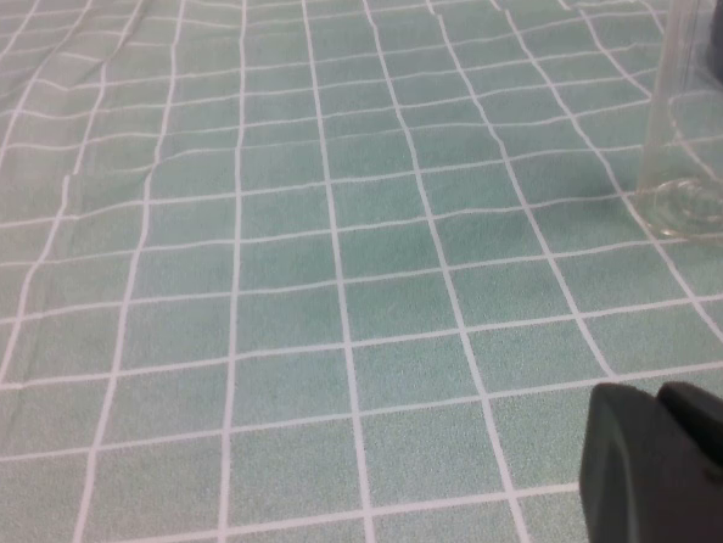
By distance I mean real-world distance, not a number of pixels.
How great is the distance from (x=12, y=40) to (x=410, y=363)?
0.475 meters

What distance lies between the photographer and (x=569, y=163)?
38.7 cm

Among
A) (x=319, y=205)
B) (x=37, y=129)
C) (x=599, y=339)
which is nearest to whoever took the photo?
(x=599, y=339)

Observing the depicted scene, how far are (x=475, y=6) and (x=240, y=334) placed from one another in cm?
36.0

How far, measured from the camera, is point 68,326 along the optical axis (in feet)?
1.085

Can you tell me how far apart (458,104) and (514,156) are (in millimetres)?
67

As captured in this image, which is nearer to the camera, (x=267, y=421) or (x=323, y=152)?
(x=267, y=421)

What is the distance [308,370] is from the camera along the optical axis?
29.7cm

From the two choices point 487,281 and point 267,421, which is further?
point 487,281

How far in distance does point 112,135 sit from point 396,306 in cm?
24.0

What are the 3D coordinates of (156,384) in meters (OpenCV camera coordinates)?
(-0.083, 0.046, 0.299)

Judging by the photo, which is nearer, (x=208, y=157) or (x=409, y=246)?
(x=409, y=246)

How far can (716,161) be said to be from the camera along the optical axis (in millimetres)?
376

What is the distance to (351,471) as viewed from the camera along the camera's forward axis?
0.258 meters

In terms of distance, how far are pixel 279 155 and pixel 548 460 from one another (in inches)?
9.52

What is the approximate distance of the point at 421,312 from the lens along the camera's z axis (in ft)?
1.035

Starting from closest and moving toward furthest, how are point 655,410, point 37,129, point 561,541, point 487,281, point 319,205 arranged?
point 655,410, point 561,541, point 487,281, point 319,205, point 37,129

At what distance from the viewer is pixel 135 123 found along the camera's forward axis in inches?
18.41

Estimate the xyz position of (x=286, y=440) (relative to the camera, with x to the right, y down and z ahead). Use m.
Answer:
(-0.028, 0.063, 0.272)

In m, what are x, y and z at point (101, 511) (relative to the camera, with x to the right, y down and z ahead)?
(-0.090, 0.084, 0.256)

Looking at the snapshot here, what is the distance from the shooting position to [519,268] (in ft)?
1.080

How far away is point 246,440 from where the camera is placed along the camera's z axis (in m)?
0.273

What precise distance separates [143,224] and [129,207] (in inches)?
0.78
